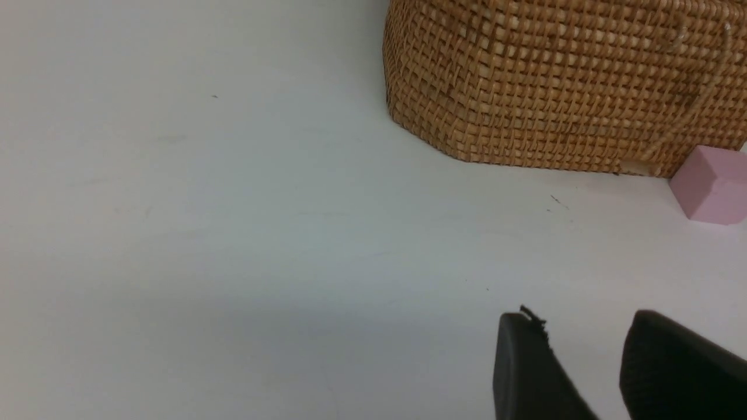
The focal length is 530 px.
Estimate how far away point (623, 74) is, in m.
0.30
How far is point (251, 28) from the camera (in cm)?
40.4
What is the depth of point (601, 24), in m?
0.28
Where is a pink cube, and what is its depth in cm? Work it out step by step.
Position in the image: (709, 181)
Endpoints: (708, 147), (708, 221)
Size in the image = 221 − 147 = 74 px
Real size ≈ 4.7 cm
Distance from the camera = focal length × real size / size in the image = 530 × 4.7 / 74 = 33.7 cm
